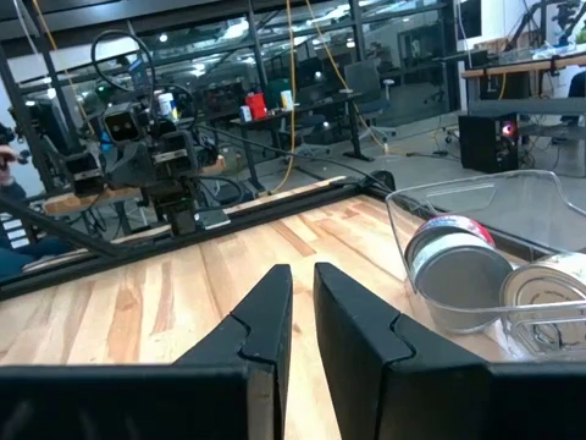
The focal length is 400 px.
1. how far is the surface at 413,248 from the surface at 127,264 in real life
Roughly is fine. Spell it out.
fifty-four centimetres
2. Ranking the surface at 523,142 and the surface at 127,264 by distance from the camera, which comes out farther?
the surface at 523,142
3. Say which is nearer to the lens: the surface at 193,232 or the surface at 508,416.
the surface at 508,416
4. Is the surface at 524,26 nearer the camera than the surface at 413,248, or is it the reverse?
the surface at 413,248
5. The surface at 531,26 is how far from the camera? Roughly is fine. Spell it out.
three hundred forty-nine centimetres
6. How far are the surface at 193,232 and the surface at 531,26 from each other? Roughly is fine. Spell it out.
three hundred ninety-two centimetres
7. What's the 3D distance the surface at 508,416 to the surface at 524,26? Roughly is fine. Spell it out.
four hundred thirty-three centimetres
